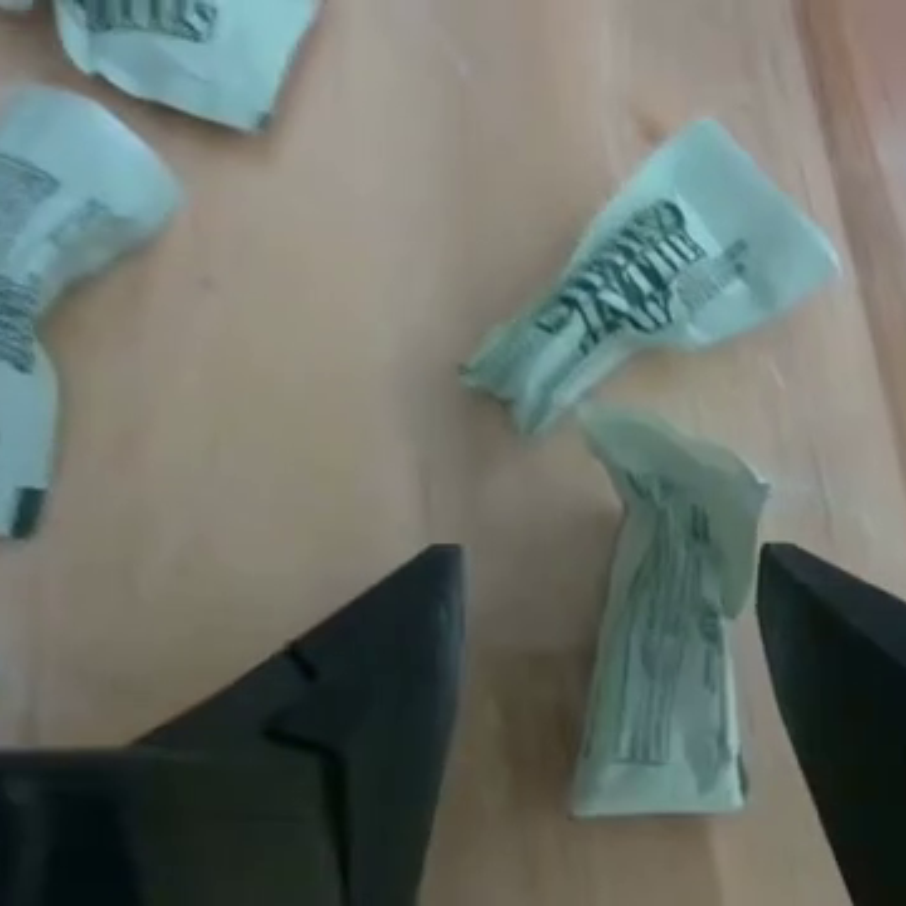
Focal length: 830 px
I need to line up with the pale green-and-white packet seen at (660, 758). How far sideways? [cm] right by 0.4
